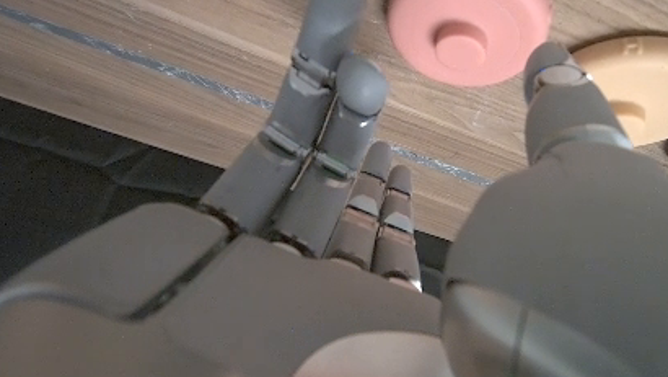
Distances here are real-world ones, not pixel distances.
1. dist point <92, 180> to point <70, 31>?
Just about 26.1 centimetres.
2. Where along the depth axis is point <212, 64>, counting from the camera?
Maybe 30.8 centimetres.
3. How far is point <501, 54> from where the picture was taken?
Depth: 17.8 centimetres.
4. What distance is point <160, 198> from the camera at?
Roughly 54.7 centimetres from the viewpoint.
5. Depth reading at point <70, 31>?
Looks like 32.5 centimetres.
